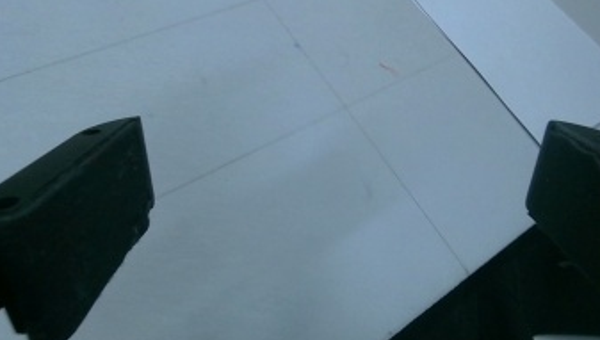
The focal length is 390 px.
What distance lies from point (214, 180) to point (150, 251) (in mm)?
42

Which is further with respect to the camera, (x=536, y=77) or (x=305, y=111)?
(x=536, y=77)

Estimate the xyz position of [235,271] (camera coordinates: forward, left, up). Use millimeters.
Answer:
(171, 28, -44)

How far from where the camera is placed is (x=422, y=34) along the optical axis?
24.8cm

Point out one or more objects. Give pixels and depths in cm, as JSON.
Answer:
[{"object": "paper", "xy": [524, 38], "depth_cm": 26.0}]

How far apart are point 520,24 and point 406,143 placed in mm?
142

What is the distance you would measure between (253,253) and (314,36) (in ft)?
0.446

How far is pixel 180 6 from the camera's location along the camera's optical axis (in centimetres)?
23.0

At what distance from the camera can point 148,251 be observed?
169mm

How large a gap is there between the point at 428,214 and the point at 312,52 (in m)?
0.114

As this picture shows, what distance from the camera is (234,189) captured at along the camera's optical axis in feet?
0.611

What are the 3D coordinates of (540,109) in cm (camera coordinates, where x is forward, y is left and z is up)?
(23.5, -15.1, 3.8)

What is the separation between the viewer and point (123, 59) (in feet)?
0.685

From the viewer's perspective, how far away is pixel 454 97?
23.0 centimetres

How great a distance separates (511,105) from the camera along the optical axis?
0.763ft

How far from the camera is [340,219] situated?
18.7cm

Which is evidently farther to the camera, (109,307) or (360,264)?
(360,264)

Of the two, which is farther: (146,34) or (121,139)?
(146,34)
